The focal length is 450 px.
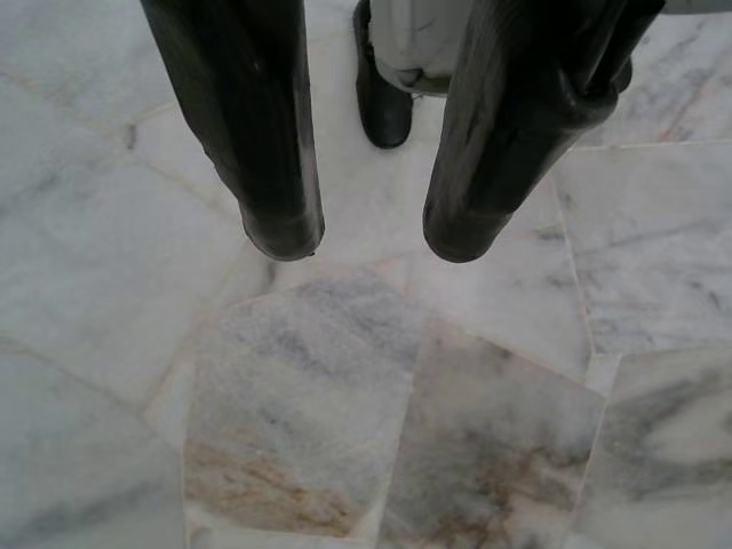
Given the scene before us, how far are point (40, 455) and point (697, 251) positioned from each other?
3.348 feet

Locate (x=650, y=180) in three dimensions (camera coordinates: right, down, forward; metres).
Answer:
(0.416, -0.138, 0.661)

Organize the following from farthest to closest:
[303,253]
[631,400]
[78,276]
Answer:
[631,400] → [78,276] → [303,253]

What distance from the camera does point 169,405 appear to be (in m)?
0.646

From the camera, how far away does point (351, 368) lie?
0.661 metres

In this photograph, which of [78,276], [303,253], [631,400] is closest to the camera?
[303,253]

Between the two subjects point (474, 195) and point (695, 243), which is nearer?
point (474, 195)

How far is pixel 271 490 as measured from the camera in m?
0.678

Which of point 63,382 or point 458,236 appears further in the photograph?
point 63,382

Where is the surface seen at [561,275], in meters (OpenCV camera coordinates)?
(0.286, 0.003, 0.670)

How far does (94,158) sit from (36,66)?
0.420ft

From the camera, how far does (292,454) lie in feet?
2.207

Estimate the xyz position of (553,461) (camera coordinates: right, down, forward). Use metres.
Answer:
(0.292, 0.299, 0.713)

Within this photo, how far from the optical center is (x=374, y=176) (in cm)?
62.3

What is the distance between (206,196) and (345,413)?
0.368 meters

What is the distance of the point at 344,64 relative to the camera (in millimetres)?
595

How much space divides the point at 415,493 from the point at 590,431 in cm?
29.4

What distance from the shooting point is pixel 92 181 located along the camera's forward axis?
1.939 feet

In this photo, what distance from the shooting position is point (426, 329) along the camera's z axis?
0.662 meters

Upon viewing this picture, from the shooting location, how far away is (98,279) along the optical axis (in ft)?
1.998

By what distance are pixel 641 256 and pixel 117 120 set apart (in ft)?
2.515

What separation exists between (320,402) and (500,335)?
0.932 ft

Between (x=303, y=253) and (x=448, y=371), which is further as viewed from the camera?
(x=448, y=371)
